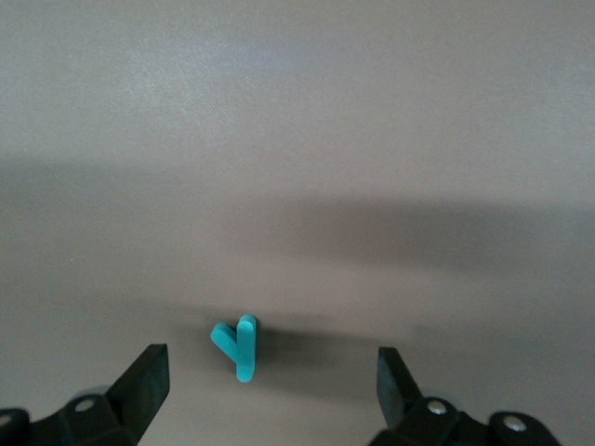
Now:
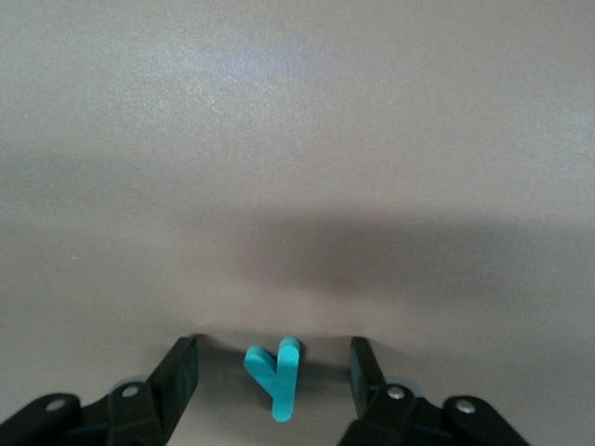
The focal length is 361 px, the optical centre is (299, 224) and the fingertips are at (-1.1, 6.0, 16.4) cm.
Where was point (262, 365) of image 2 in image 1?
[226, 339]
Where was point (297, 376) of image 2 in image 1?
[255, 343]
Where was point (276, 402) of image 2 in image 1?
[239, 367]
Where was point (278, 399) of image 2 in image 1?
[241, 363]
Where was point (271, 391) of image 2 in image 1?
[234, 358]
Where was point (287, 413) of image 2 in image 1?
[249, 374]
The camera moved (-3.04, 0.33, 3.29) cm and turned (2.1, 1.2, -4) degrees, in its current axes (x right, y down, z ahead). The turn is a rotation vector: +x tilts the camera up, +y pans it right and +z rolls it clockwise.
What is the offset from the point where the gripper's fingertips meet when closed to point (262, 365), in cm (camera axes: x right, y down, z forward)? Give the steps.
Same point in image 1: (226, 339)
Lens distortion: small
Without the rotation = (226, 339) rotated by (-2.1, -1.2, 4) degrees = (209, 349)
Shift in x = 209 − 262 = -53 px
Pixels from centre = 209 − 299 = -90 px
Depth = (focal length × move right − pixels from centre × move ahead) ÷ shift = (361 × (-3.04) − (-90) × 3.29) ÷ (-53) = (-1097.44 − (-296.1)) ÷ (-53) = -801.34 ÷ (-53) = 15.1 cm
Right of the camera = (x − centre x) × depth ÷ focal length = (262 − 299) × 15.1 ÷ 361 = -1.5 cm
Down from the camera = (y − centre y) × depth ÷ focal length = (365 − 224) × 15.1 ÷ 361 = 5.9 cm
From the fingertips = (right, down, depth) − fingertips = (-1.5, 5.9, 15.1) − (-1.1, 6.0, 16.4) = (-0.4, -0.1, -1.3) cm
Would the fingertips close on that exact spot? yes
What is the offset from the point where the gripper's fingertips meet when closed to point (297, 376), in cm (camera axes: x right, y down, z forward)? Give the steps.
Same point in image 1: (255, 343)
Lens distortion: small
Without the rotation = (255, 343) rotated by (-2.1, -1.2, 4) degrees = (238, 355)
Shift in x = 238 − 297 = -59 px
Pixels from centre = 238 − 299 = -61 px
Depth = (focal length × move right − pixels from centre × move ahead) ÷ shift = (361 × (-3.04) − (-61) × 3.29) ÷ (-59) = (-1097.44 − (-200.69)) ÷ (-59) = -896.75 ÷ (-59) = 15.2 cm
Right of the camera = (x − centre x) × depth ÷ focal length = (297 − 299) × 15.2 ÷ 361 = -0.1 cm
Down from the camera = (y − centre y) × depth ÷ focal length = (376 − 224) × 15.2 ÷ 361 = 6.4 cm
From the fingertips = (right, down, depth) − fingertips = (-0.1, 6.4, 15.2) − (-1.1, 6.0, 16.4) = (1.0, 0.4, -1.2) cm
Would the fingertips close on that exact spot? yes
